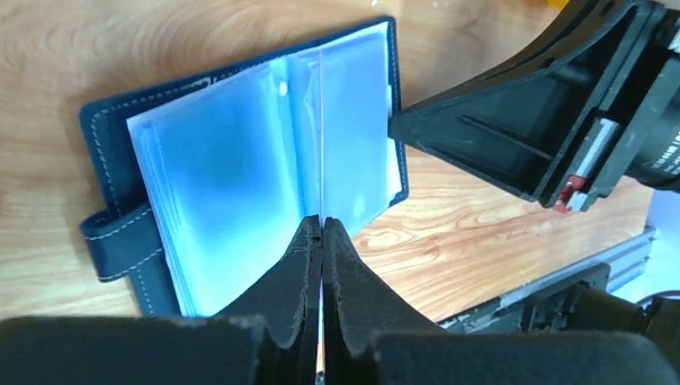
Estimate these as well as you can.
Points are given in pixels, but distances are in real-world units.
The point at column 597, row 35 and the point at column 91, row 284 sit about 8.9 in from each other.
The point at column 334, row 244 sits 4.6 in from the camera.
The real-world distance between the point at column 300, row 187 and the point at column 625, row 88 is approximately 6.0 in.
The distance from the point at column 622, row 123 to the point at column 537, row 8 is 6.3 in.
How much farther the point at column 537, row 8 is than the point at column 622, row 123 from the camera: 4.9 in.
